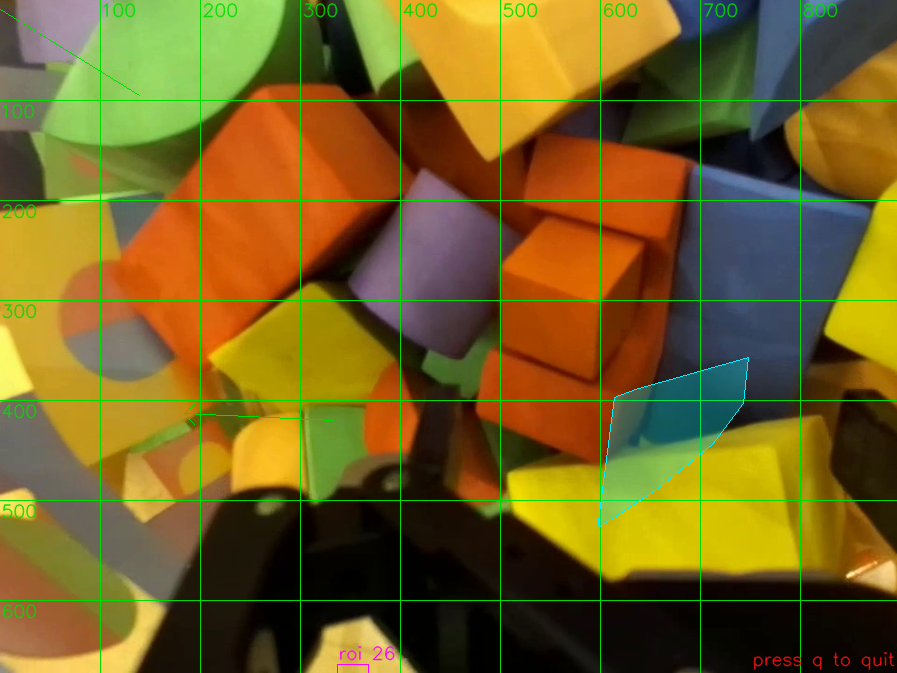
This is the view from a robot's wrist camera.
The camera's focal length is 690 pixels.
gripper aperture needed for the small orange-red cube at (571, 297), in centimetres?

~3.3 cm

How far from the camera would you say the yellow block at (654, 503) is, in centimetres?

~15.9 cm

